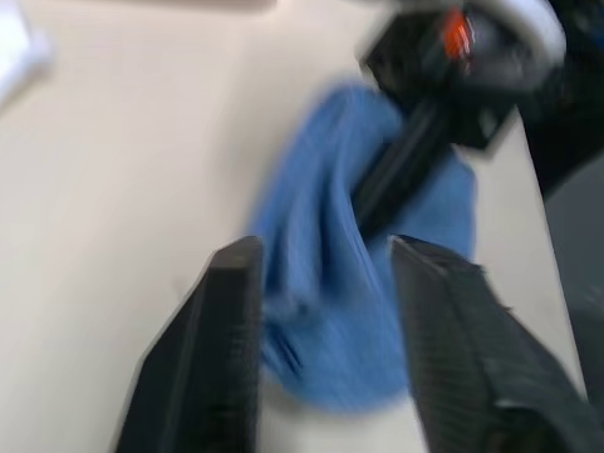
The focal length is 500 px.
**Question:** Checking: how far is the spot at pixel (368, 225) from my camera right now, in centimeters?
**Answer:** Approximately 17 cm.

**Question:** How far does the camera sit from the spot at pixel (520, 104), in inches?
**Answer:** I'd say 7 in.

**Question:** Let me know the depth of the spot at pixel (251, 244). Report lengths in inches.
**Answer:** 3 in from the camera.

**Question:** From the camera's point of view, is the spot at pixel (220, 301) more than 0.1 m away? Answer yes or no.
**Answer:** no

